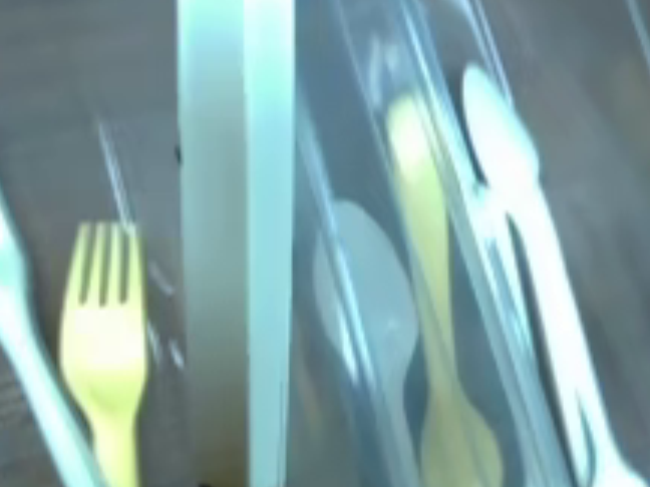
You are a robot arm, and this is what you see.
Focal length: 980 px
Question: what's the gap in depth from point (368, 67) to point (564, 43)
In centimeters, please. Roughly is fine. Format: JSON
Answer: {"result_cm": 6}

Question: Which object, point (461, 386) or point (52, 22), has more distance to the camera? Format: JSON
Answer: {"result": "point (461, 386)"}

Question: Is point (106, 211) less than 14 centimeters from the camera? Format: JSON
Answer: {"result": false}

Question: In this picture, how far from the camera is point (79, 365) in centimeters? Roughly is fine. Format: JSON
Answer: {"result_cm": 28}

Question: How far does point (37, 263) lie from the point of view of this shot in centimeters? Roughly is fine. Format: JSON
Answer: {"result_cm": 28}

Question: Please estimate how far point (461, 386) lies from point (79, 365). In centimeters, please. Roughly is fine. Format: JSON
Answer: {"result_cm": 14}

